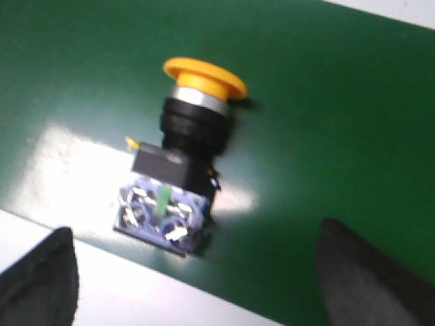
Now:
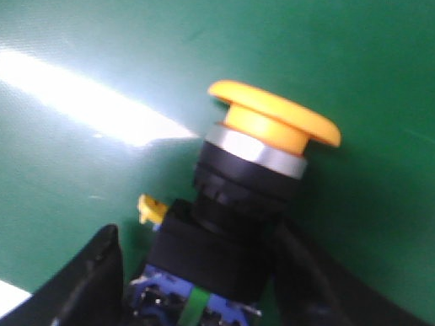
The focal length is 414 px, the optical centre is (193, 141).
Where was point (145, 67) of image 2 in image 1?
hidden
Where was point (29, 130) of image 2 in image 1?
[121, 147]
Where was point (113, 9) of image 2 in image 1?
hidden
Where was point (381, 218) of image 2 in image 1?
[371, 190]
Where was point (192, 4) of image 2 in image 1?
[225, 57]
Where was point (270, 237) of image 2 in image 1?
moved
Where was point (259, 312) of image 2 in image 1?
on the gripper
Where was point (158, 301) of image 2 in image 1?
on the gripper
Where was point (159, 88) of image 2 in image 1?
hidden
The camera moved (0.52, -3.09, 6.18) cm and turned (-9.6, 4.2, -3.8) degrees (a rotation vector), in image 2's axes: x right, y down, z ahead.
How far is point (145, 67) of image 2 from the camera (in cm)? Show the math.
Match in image 1: hidden, so can't triangulate
Estimated depth ≈ 14.0 cm
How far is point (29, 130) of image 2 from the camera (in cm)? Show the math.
Match in image 1: (121, 147)
Lens distortion: small
With the camera's turn undone = (121, 147) rotated by (9.6, -4.2, 3.8) degrees = (90, 71)
Disparity in x = 90 − 29 = 61 px
Pixels from centre = 90 − 193 = -103 px
Depth = (focal length × move right − pixels from centre × move ahead) ÷ disparity = (414 × 0.52 − (-103) × 6.18) ÷ 61 = (215.28 − (-636.54)) ÷ 61 = 851.82 ÷ 61 = 14.0 cm
